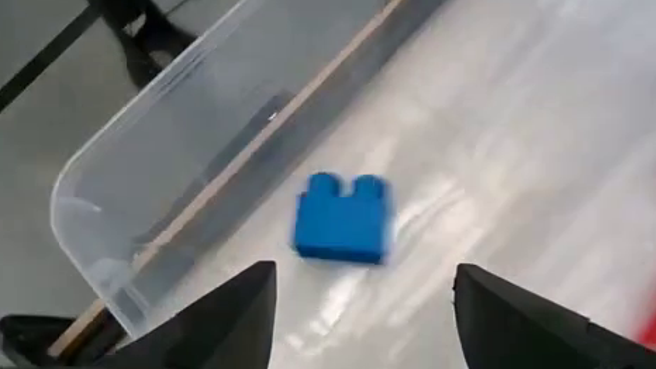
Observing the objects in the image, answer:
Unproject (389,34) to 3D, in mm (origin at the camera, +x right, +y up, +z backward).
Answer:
(48, 118, -368)

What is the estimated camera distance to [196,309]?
7.8 cm

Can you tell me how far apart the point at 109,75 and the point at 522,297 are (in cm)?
163.1

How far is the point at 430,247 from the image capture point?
332 mm

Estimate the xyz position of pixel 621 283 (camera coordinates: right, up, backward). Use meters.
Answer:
(0.199, -0.068, -0.312)

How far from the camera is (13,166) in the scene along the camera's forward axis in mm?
1398

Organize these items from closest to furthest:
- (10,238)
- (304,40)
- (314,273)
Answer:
(304,40) < (314,273) < (10,238)

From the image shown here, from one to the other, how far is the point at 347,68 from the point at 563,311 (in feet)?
0.973

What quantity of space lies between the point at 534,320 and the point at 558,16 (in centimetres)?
38.5

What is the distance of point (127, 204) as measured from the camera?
0.241 meters

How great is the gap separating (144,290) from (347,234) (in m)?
0.146

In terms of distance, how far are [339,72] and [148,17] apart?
112.8cm

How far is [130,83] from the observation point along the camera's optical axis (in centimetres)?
145.7

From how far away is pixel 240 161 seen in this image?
0.325 m

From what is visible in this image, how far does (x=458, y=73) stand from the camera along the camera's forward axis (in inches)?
14.92

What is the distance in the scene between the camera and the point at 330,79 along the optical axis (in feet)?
1.123

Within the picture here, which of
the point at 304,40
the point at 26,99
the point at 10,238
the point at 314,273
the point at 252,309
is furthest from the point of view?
the point at 26,99

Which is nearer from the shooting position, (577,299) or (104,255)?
(104,255)

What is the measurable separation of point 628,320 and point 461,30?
0.830ft

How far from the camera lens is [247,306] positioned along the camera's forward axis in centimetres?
7.9

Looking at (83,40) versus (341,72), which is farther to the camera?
(83,40)

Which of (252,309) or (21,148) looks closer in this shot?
(252,309)

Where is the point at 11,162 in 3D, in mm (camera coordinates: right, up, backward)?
(-1005, 70, -1405)
